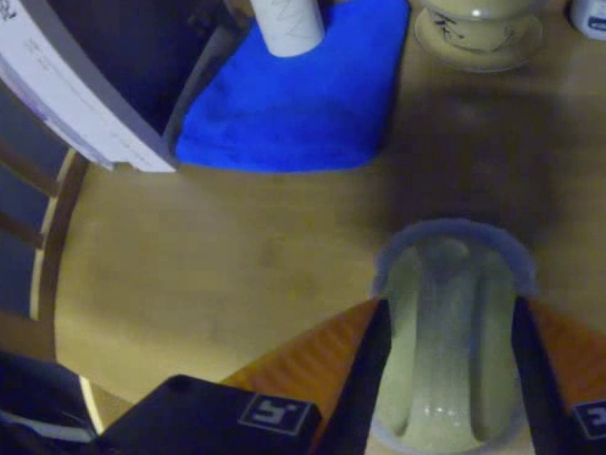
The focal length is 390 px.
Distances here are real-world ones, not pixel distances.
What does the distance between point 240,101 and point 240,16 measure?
0.119 m

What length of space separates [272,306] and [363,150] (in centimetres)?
10.8

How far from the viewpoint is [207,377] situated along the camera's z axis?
0.667ft

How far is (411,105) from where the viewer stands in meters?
0.218

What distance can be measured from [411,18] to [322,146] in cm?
14.0

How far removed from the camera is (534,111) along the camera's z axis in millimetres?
188

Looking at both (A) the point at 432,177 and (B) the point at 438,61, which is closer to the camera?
(A) the point at 432,177

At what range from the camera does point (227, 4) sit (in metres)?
0.277

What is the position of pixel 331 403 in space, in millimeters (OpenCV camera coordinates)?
(2, 52, 92)

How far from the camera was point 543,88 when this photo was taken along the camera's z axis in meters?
0.191

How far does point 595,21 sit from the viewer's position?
0.169m

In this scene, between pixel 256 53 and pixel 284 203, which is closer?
pixel 284 203

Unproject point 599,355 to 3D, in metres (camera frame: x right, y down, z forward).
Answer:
(0.077, 0.048, 0.084)

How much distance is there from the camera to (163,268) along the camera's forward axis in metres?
0.236

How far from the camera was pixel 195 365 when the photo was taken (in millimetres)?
208

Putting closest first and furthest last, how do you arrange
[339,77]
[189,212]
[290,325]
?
[290,325], [339,77], [189,212]

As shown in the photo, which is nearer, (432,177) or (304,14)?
(432,177)

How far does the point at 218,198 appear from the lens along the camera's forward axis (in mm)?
239

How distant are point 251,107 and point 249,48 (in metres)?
0.075

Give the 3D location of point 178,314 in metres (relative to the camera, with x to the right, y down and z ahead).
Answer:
(-0.079, 0.061, 0.222)

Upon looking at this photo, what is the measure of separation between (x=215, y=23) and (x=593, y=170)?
0.299 meters

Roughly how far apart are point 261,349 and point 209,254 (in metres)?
0.068

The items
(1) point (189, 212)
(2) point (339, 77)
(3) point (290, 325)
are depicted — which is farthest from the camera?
(1) point (189, 212)
